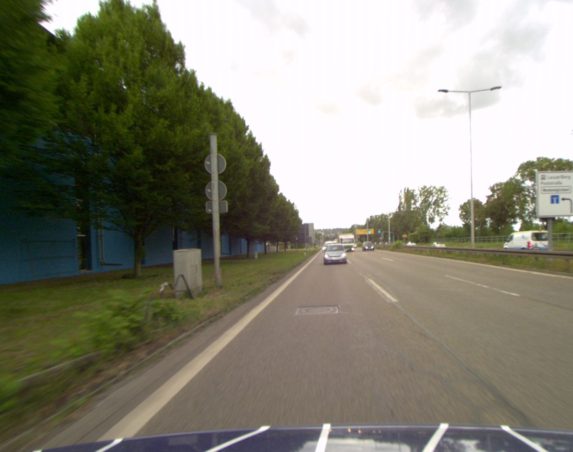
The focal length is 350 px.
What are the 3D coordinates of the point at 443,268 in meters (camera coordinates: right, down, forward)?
(9.04, 2.39, 18.65)

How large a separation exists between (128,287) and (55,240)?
888cm

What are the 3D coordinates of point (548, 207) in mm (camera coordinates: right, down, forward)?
(11457, -822, 13874)

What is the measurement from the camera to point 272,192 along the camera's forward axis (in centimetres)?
3250

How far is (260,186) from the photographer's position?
93.9 feet

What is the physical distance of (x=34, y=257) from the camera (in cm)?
1966

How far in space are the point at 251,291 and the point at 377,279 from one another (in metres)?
6.10

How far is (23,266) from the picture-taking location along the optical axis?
18948mm

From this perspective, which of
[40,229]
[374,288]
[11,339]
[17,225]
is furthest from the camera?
[40,229]

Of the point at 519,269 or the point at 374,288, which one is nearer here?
the point at 374,288

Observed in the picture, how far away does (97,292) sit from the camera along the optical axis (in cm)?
1435

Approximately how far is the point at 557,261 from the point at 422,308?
27.9 ft

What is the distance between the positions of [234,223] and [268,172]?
590 centimetres

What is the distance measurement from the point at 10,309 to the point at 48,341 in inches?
217

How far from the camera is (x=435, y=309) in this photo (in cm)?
808

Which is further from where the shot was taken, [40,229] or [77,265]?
[77,265]

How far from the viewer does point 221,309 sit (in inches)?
369

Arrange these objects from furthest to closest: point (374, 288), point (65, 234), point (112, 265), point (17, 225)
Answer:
point (112, 265) → point (65, 234) → point (17, 225) → point (374, 288)

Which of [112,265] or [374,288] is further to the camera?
[112,265]

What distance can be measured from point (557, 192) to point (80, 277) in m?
25.5

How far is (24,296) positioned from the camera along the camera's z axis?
46.3 ft

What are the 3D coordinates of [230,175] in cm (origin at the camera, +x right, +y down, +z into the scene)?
(-267, -251, 1856)

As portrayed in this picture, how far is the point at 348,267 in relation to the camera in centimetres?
2337
